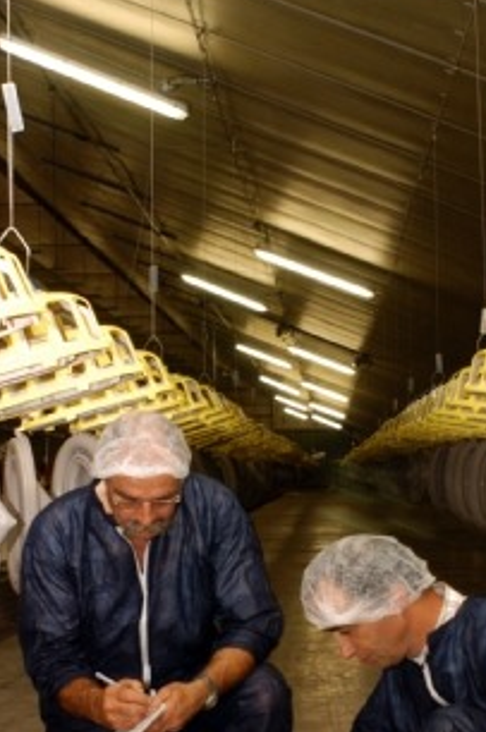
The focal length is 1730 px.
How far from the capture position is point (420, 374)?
2391 centimetres

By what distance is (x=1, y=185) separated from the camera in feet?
56.0

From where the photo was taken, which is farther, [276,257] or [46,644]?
[276,257]

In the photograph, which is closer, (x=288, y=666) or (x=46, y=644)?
(x=46, y=644)

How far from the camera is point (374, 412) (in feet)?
117

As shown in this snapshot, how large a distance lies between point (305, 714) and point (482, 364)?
2.22m

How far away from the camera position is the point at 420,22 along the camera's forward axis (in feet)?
27.0

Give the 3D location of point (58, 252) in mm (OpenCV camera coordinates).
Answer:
(-2246, -1382, 21489)

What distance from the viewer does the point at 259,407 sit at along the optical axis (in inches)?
1828

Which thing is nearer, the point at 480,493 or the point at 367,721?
the point at 367,721

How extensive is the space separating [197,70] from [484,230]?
309 cm

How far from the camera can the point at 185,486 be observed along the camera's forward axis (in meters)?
4.59

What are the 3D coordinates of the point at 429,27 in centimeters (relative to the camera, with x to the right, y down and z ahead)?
(89, -160, 828)

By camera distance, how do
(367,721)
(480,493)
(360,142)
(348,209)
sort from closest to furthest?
(367,721)
(360,142)
(348,209)
(480,493)

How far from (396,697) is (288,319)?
19.8 meters

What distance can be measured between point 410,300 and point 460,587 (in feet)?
13.1

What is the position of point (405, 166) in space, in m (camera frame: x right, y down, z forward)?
(1.09, -1.33, 11.63)

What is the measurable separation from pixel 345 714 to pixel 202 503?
3.22m

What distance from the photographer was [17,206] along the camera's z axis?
720 inches

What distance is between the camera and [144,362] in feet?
28.7

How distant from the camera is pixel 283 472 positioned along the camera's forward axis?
5064 cm

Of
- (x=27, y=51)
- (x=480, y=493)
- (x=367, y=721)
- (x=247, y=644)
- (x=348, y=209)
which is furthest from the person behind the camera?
(x=480, y=493)

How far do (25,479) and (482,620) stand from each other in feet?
18.9
